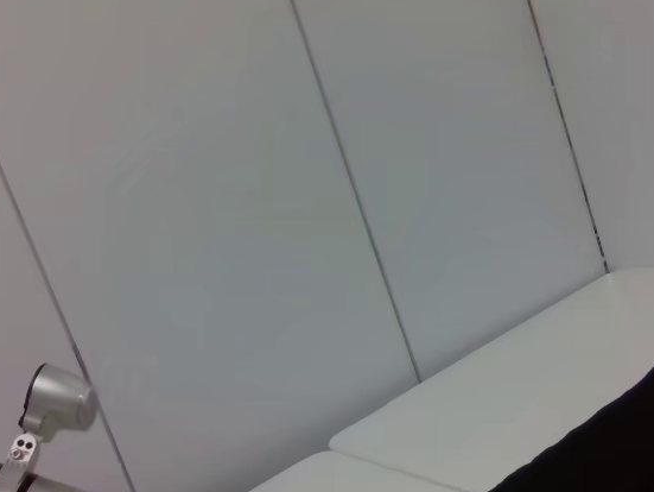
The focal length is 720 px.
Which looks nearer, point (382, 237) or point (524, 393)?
point (524, 393)

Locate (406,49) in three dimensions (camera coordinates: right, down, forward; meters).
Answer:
(0.107, -0.264, 0.974)

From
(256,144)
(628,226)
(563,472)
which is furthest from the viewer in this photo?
(628,226)

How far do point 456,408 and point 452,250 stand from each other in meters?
0.255

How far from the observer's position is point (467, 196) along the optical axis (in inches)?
40.33

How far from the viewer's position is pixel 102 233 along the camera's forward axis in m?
0.798

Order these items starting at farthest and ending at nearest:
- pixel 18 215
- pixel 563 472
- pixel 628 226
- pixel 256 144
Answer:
1. pixel 628 226
2. pixel 256 144
3. pixel 18 215
4. pixel 563 472

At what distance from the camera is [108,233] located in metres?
0.801

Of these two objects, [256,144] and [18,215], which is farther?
[256,144]

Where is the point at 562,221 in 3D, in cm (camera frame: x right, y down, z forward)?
(35.8, -3.7, 110.8)

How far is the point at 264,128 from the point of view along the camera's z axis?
2.894 feet

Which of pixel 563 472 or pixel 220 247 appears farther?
pixel 220 247

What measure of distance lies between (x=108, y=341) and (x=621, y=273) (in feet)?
2.512

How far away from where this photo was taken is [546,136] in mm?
1091

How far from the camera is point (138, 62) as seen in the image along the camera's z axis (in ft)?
2.664

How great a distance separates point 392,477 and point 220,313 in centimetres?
28.1

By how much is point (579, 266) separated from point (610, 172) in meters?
0.150

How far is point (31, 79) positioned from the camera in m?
0.762

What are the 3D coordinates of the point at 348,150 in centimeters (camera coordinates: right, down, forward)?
(2.8, -12.4, 93.7)

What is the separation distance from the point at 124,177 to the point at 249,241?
0.166 meters

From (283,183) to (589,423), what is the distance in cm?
44.2

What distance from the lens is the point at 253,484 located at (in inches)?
34.45

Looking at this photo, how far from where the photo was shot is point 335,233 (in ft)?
3.047
